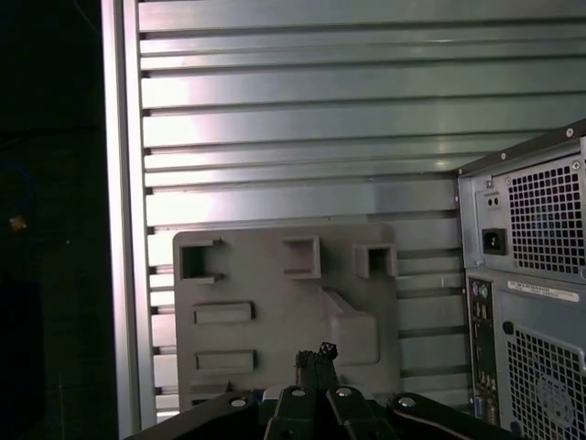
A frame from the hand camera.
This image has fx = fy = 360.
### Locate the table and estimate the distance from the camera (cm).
302,120, 36.9 centimetres

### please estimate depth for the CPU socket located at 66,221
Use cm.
not visible

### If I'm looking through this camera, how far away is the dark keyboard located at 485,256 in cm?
no dark keyboard in this image

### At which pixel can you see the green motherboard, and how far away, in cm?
not in frame

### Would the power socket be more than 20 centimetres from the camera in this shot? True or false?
true

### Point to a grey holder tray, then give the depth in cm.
266,335, 35.3 centimetres

